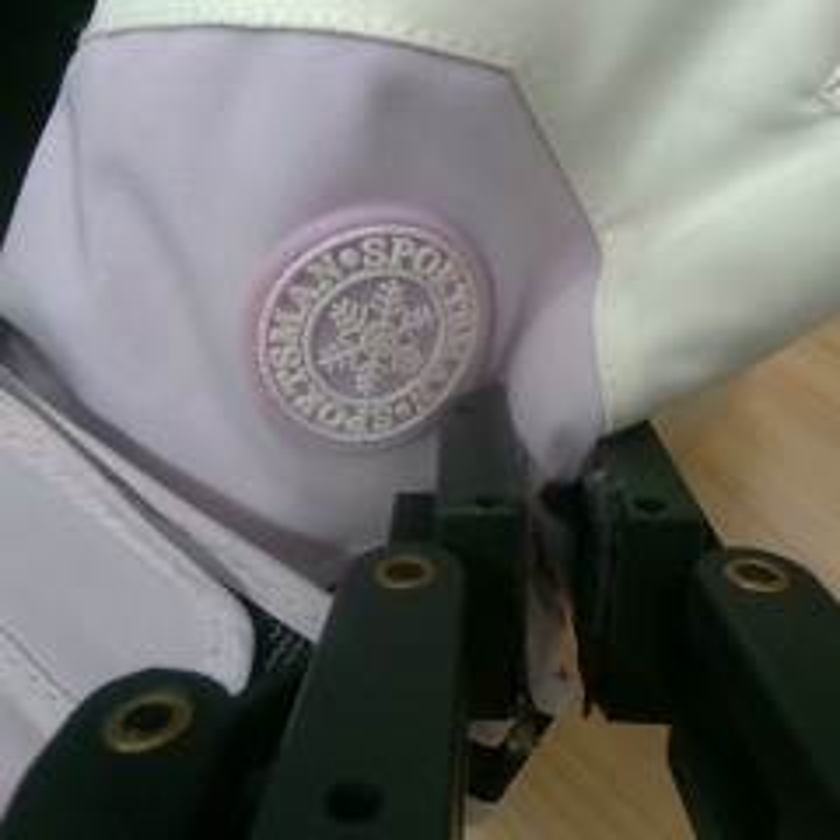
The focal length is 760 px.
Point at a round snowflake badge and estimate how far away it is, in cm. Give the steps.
Location: (369, 330)
Edge pixels: (287, 412), (452, 247)
Apparent size = √((452 − 287)² + (412 − 247)²) = 233 px
True size ≈ 2.8 cm
Depth = focal length × true size / apparent size = 760 × 2.8 / 233 = 9.1 cm
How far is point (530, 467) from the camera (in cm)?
9.5
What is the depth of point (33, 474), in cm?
9.0
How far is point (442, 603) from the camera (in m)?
0.067
